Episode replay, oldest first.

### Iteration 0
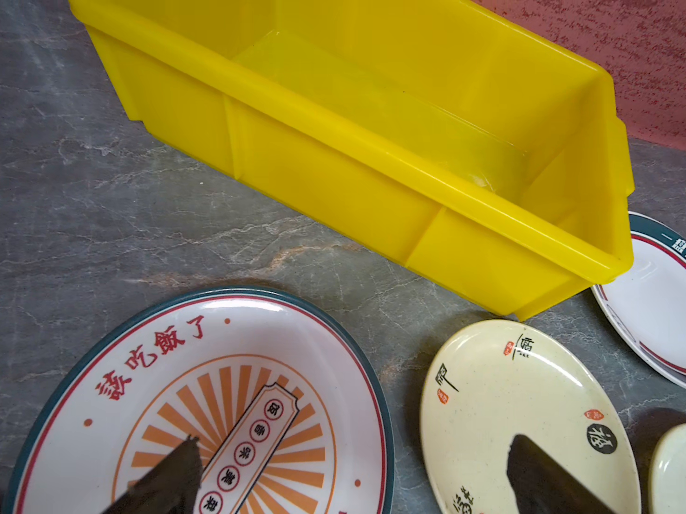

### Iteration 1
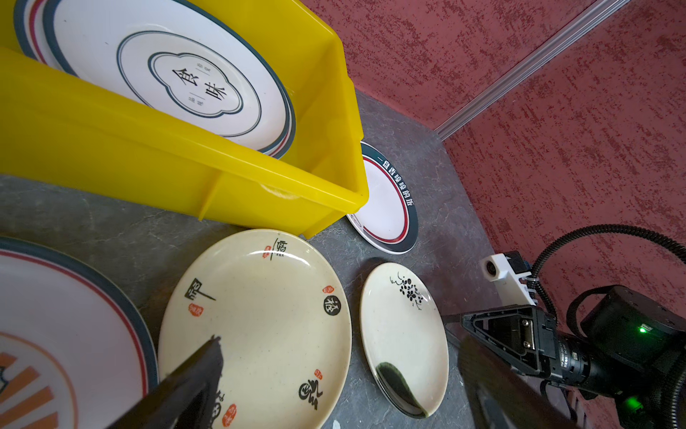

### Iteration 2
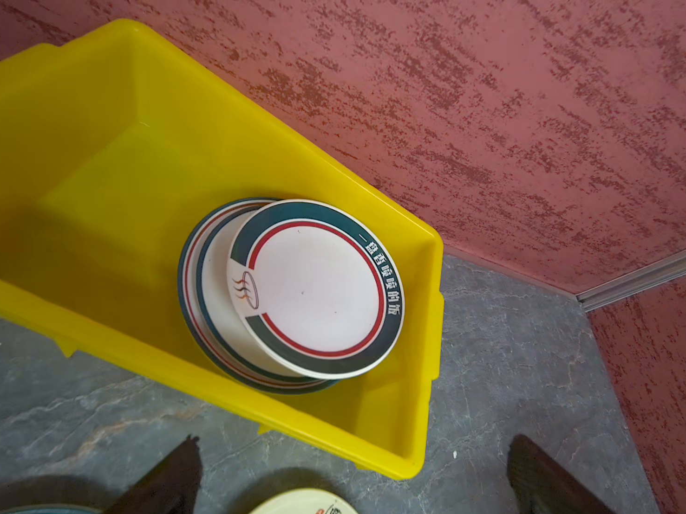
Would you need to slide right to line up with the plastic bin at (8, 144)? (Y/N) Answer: N
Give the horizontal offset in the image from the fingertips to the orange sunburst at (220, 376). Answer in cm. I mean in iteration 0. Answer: 7.9 cm to the left
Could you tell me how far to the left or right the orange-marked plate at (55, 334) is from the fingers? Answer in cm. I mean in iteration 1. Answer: 14.8 cm to the left
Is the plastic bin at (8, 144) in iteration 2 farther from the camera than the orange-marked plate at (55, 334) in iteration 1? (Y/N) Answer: Y
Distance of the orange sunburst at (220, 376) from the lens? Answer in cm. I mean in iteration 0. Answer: Approx. 18.9 cm
